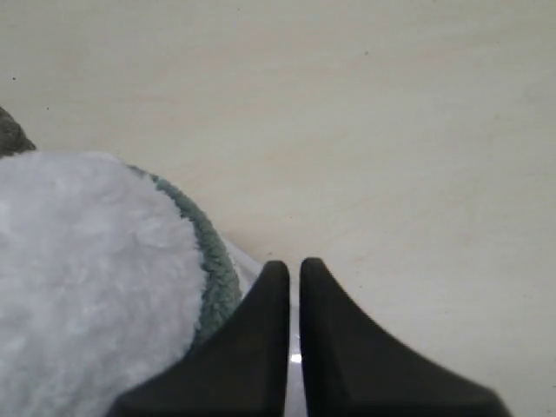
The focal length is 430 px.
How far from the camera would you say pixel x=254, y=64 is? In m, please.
0.365 m, roughly.
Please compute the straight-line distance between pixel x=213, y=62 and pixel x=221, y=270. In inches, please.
That's roughly 9.4 in.
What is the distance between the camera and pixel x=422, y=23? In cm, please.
I'd estimate 36.5 cm.
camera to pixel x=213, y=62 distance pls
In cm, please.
Its depth is about 36.5 cm.
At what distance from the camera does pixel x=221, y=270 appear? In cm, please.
Roughly 17.7 cm from the viewpoint.
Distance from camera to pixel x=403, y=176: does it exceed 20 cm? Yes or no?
yes
